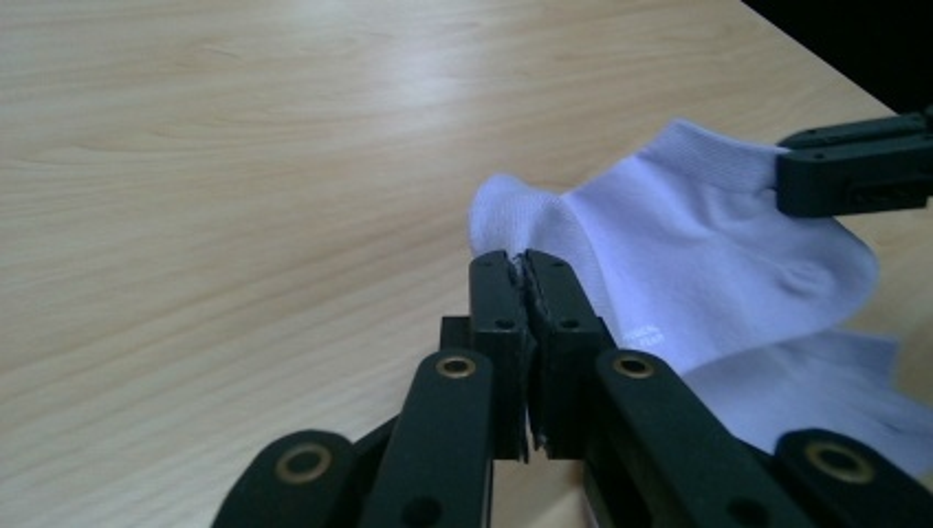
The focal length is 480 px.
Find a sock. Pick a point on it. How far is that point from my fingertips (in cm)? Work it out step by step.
Where the fingertips would meet: at (507, 296), depth ≈ 11.4 cm
Sock: at (718, 278), depth ≈ 17.3 cm
Forward = object depth - fingertip depth = 17.3 - 11.4 = 5.9 cm
Right of the fingertips ≈ 8.2 cm
Down from the fingertips ≈ -0.2 cm
Distance = √(forward² + right² + down²) = √(5.9² + 8.2² + (-0.2)²) = 10.1 cm
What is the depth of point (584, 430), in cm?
7.9
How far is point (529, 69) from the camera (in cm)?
33.0
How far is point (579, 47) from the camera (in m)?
0.362
